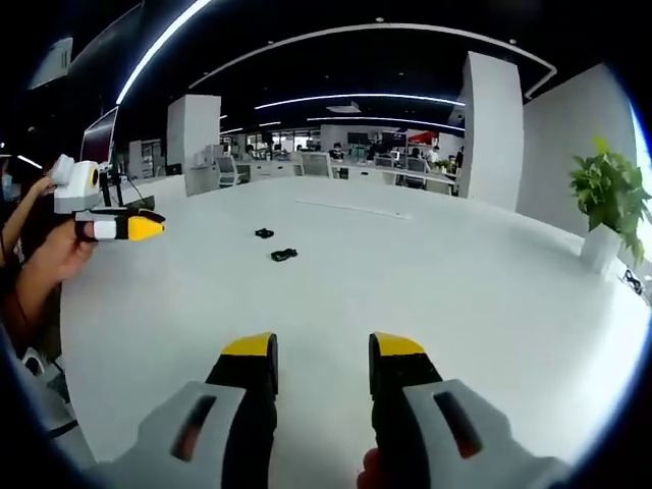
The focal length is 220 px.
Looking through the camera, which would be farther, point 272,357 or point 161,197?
point 161,197

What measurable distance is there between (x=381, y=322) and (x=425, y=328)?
1.57 inches

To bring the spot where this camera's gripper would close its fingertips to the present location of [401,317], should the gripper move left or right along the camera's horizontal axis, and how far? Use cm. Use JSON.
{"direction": "right", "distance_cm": 5.8}

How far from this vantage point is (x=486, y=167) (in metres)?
1.833

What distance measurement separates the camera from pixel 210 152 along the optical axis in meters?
3.495

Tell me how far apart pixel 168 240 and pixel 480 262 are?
20.51 inches

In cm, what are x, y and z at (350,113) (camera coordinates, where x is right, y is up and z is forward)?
(72.1, 358.5, 512.0)

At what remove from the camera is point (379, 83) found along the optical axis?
11.177ft

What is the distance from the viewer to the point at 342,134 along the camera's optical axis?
5154mm

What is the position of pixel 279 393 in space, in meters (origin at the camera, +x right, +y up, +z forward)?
(-0.028, -0.092, 0.107)

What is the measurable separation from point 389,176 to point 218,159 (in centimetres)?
283.9

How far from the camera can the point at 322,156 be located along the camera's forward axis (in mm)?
2393

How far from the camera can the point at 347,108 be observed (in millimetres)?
4909

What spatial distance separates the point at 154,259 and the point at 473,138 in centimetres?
278.8

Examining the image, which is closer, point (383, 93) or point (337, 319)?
point (337, 319)

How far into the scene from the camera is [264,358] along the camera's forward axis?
82 mm

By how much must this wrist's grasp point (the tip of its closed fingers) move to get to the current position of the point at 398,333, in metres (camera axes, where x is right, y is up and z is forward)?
(0.049, -0.018, 0.030)

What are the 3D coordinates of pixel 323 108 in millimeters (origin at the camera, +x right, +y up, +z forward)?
(-34, 3649, 4983)

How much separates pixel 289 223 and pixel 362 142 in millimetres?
5473

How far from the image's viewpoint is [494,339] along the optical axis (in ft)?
0.442

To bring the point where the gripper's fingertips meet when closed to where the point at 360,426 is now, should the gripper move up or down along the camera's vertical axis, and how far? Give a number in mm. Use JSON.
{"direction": "down", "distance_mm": 48}

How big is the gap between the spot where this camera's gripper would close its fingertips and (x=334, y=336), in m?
0.033

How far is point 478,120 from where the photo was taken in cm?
166.0

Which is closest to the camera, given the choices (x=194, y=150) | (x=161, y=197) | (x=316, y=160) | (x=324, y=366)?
(x=324, y=366)

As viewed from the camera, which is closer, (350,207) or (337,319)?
(337,319)

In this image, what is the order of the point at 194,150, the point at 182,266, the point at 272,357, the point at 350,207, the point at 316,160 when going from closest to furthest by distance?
the point at 272,357, the point at 182,266, the point at 350,207, the point at 316,160, the point at 194,150

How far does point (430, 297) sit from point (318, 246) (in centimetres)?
17.1
